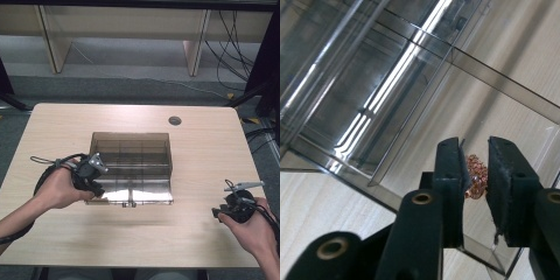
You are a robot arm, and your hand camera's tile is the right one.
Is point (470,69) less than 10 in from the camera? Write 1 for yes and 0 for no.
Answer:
1
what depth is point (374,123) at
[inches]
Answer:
8.1 in
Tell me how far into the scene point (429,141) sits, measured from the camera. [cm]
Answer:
19.6 cm
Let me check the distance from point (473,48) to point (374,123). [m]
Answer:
0.099 m
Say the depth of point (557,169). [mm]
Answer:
176 mm
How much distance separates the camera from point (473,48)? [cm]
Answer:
20.2 cm
